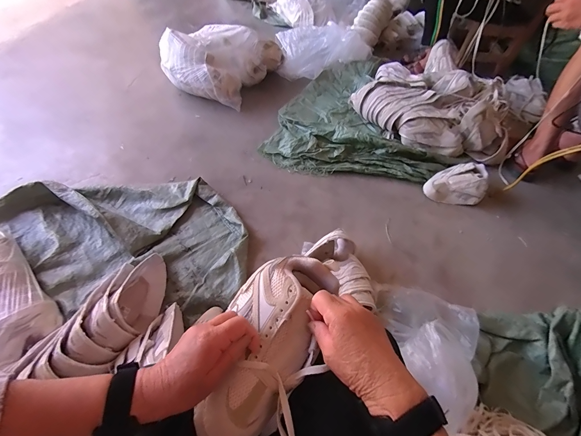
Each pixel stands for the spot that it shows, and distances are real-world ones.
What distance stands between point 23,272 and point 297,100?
117.8cm

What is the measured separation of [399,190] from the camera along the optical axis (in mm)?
1078

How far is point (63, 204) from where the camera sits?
3.135 ft

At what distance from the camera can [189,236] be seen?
0.921 metres

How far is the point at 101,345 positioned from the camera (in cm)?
61.4

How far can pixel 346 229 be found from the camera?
3.150 feet

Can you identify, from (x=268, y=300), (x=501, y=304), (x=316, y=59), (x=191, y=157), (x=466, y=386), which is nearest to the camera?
(x=268, y=300)

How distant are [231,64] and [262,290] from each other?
1227 millimetres

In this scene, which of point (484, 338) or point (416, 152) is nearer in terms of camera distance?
point (484, 338)

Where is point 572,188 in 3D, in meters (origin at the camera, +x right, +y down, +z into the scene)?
(1.166, -0.122, 1.186)

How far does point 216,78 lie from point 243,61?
19.3cm

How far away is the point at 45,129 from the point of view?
1.073 m

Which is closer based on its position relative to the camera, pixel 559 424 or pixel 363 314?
pixel 363 314

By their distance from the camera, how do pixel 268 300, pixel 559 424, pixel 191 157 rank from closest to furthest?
1. pixel 268 300
2. pixel 559 424
3. pixel 191 157

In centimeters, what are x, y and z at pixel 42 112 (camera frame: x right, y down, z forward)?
(-94.9, -40.4, 109.9)

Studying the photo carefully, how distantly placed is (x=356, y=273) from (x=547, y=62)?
1.555 metres

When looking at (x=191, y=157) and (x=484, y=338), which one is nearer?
(x=484, y=338)

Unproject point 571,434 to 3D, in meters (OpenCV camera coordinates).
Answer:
(0.661, 0.508, 0.675)

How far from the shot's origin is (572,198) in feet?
3.715

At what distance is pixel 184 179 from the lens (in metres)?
1.063

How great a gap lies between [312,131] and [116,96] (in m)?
0.866

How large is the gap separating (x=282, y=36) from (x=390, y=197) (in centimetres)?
105.0

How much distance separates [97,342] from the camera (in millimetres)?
618
